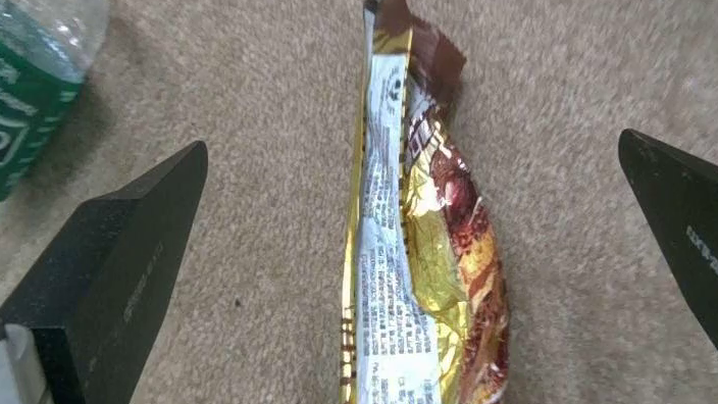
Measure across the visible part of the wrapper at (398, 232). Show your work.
True size ≈ 6.2 cm
Edge pixels: (346, 231), (493, 234)
Size in pixels = √((493 − 346)² + (234 − 231)²) = 147 px
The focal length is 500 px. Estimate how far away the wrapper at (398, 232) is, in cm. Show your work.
Distance from the camera = focal length × true size ÷ size in pixels = 500 × 6.2 ÷ 147 = 21.1 cm
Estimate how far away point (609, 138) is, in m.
0.214
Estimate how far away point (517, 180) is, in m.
0.215
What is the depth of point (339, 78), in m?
0.242
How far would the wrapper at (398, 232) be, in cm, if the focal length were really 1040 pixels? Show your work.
Distance from the camera = focal length × true size ÷ size in pixels = 1040 × 6.2 ÷ 147 = 43.9 cm
